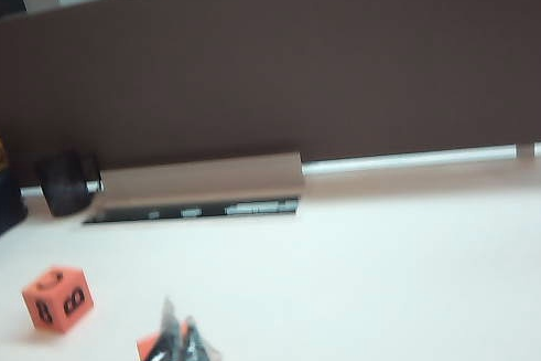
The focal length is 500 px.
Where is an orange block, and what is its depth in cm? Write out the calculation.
Pixel: (58, 298)
Endpoints: (47, 270), (70, 328)
Apparent size = sqrt((70 - 47)^2 + (328 - 270)^2) = 62 px
Physical size: about 7.4 cm
Distance from the camera = focal length * physical size / apparent size = 500 * 7.4 / 62 = 59.7 cm
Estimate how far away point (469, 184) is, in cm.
69.5
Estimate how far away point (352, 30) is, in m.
0.72
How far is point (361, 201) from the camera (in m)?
0.72
